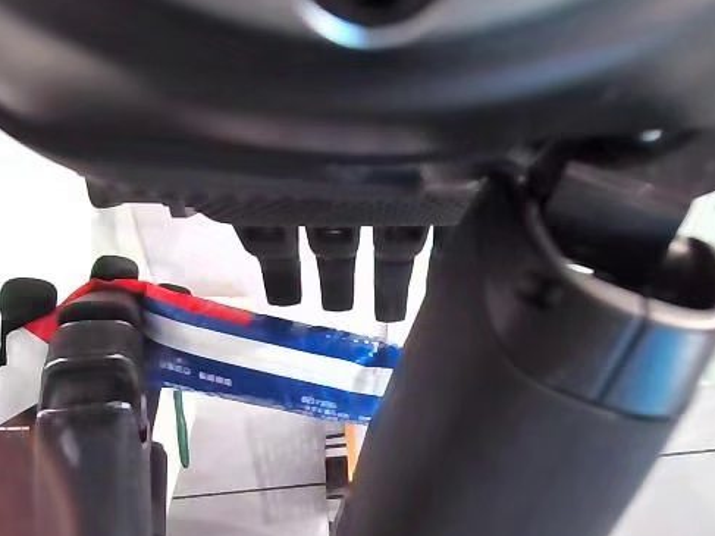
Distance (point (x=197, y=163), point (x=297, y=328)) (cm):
10.5
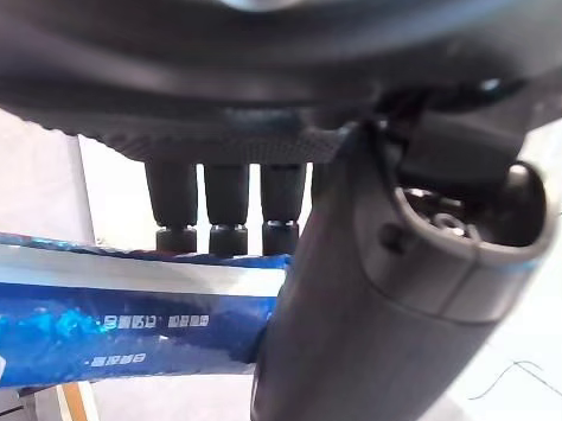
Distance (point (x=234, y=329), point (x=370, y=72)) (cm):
7.6
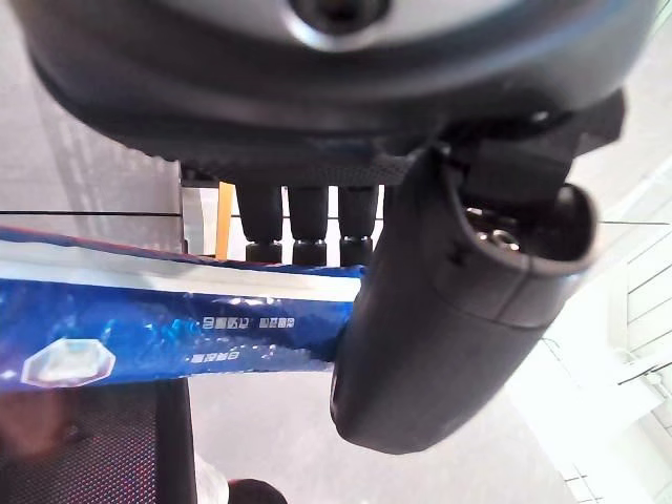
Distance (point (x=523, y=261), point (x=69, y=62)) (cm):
7.3
